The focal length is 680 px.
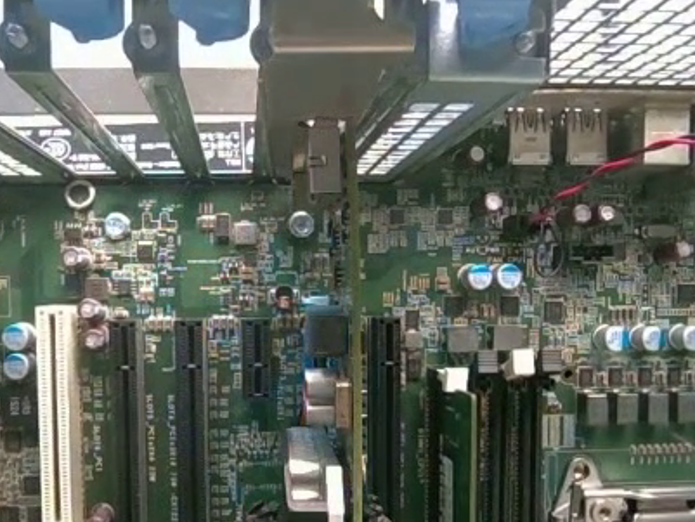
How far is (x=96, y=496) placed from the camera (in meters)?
0.206

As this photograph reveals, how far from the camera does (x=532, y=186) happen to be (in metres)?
0.229

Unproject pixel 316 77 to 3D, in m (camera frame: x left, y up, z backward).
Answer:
(0.006, 0.032, -0.122)

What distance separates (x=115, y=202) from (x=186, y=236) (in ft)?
0.082

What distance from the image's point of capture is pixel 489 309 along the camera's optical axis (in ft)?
0.748

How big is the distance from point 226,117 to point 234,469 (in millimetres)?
114

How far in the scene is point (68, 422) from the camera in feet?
0.648

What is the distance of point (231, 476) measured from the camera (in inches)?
8.42

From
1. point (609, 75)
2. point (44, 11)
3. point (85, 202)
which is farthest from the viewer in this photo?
point (85, 202)

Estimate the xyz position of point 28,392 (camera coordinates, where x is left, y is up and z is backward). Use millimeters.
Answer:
(100, -41, -203)

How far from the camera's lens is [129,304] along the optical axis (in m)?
0.212

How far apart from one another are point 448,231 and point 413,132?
0.079m

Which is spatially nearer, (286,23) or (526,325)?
(286,23)

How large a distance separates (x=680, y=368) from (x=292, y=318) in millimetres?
131

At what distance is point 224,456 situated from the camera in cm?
21.4

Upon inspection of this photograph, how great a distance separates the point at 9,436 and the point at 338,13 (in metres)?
0.168

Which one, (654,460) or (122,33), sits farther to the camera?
(654,460)

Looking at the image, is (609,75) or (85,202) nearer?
(609,75)

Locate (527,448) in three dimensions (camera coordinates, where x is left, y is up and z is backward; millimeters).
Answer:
(-59, -62, -225)

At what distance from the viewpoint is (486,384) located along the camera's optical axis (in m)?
0.218

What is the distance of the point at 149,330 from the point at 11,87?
105 millimetres

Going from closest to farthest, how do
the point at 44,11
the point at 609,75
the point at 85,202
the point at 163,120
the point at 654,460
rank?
the point at 44,11 < the point at 163,120 < the point at 609,75 < the point at 85,202 < the point at 654,460

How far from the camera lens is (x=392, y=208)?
0.225 m
